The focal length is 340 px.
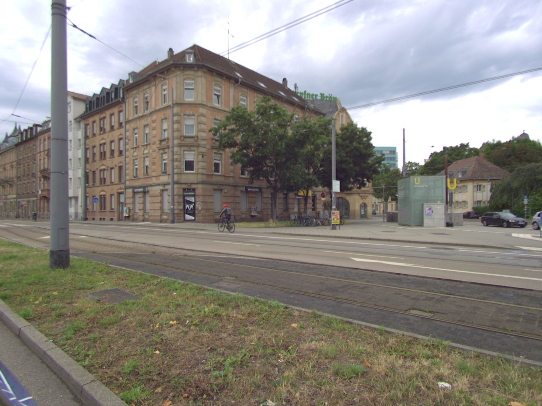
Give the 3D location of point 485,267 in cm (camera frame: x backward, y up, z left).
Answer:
(-861, -158, -541)

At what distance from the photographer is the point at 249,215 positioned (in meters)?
38.8

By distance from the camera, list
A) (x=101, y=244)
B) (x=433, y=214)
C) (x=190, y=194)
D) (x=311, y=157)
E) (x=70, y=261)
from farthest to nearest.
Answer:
(x=311, y=157) → (x=190, y=194) → (x=433, y=214) → (x=101, y=244) → (x=70, y=261)

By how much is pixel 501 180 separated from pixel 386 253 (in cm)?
6140

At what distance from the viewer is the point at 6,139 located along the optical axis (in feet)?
253

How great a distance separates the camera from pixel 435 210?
2686 centimetres

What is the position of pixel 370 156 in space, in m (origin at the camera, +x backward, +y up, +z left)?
(-37.48, 5.04, -10.93)

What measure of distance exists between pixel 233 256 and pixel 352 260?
3552 millimetres

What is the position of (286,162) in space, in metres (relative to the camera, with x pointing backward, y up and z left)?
(-29.97, 3.45, -1.39)

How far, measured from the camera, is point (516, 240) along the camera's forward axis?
52.8ft

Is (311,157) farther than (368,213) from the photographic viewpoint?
No

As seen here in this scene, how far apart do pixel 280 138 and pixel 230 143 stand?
14.6 ft

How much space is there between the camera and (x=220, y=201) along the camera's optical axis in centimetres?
3553

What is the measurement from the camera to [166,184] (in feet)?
111

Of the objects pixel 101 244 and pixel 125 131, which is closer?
pixel 101 244

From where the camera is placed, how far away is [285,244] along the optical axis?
1500 cm

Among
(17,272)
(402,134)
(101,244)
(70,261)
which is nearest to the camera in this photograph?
(17,272)

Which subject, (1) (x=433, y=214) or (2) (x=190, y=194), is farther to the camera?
(2) (x=190, y=194)

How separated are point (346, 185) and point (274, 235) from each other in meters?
20.7

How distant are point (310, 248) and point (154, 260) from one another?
6.11 m

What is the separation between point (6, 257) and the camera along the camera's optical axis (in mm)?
9407

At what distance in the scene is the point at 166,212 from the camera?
3449cm

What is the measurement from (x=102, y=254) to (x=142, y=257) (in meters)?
2.02
